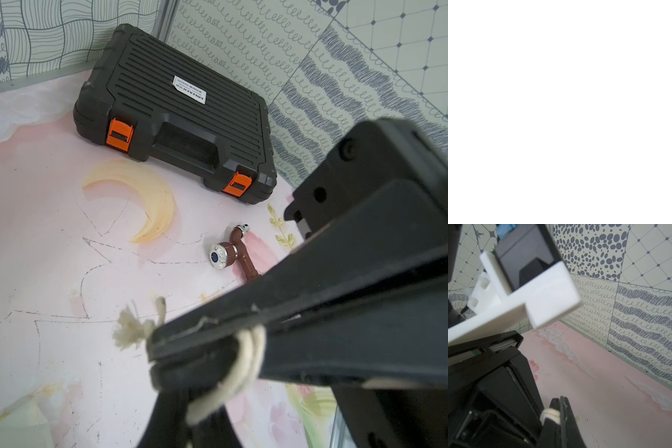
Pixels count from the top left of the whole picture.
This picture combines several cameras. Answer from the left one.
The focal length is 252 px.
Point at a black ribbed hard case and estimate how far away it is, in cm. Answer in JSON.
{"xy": [176, 115], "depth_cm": 43.9}
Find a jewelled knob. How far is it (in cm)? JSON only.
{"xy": [226, 256], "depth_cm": 39.4}
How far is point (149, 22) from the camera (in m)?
0.631
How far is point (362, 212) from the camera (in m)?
0.066
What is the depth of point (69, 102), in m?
0.457
